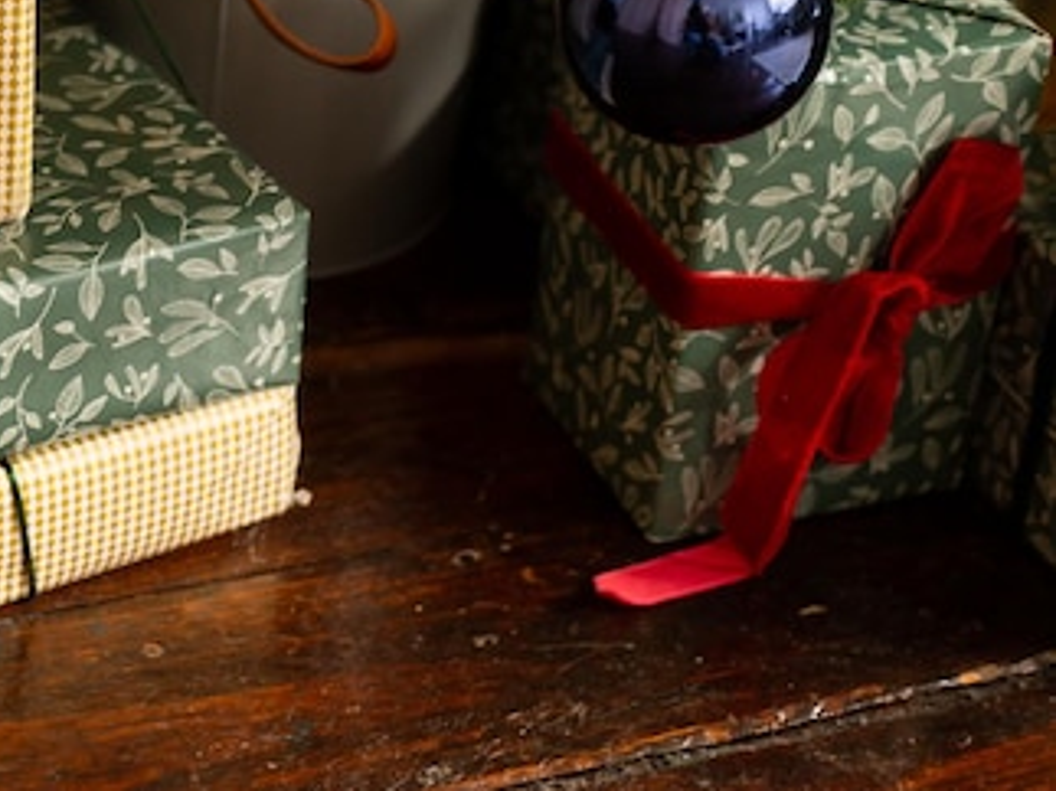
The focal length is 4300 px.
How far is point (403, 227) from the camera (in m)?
1.58
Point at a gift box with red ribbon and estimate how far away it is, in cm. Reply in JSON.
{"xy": [789, 279], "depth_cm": 138.8}
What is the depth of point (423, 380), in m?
1.51
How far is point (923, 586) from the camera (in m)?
1.42
